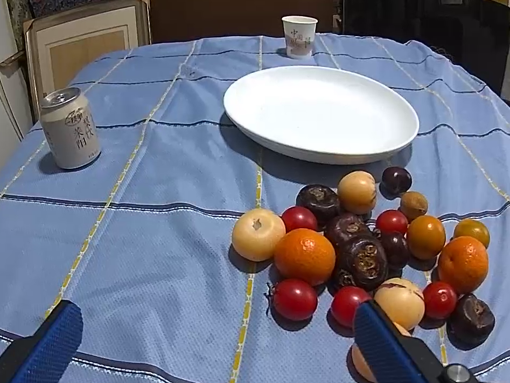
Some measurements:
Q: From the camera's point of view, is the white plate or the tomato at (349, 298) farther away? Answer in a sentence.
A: Out of the tomato at (349, 298) and the white plate, the one further from the camera is the white plate.
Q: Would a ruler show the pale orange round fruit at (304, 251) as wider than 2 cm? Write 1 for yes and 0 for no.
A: 1
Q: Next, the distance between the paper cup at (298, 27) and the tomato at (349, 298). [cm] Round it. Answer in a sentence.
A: The segment joining the paper cup at (298, 27) and the tomato at (349, 298) has a length of 56 cm.
